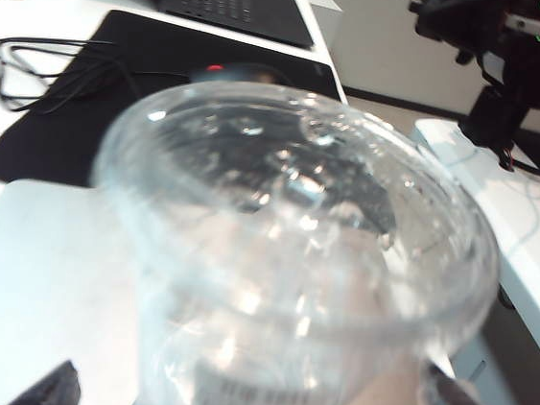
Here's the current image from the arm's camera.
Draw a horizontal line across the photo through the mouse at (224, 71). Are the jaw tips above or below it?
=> Below.
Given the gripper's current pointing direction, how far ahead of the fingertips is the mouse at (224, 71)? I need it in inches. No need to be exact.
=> 15 in.
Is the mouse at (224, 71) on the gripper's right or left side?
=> Left.
